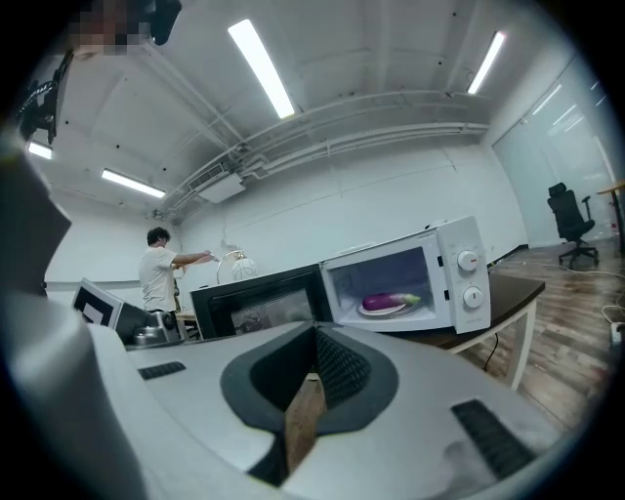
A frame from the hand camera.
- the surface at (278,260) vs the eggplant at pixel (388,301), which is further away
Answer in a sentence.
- Of the surface at (278,260) and the eggplant at pixel (388,301), the one farther from the camera is the surface at (278,260).
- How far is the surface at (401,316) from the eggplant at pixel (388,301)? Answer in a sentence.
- The actual distance between the surface at (401,316) and the eggplant at pixel (388,301) is close to 57 millimeters.
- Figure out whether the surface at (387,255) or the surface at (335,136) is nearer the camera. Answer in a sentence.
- From the camera's viewpoint, the closer of the surface at (335,136) and the surface at (387,255) is the surface at (387,255).
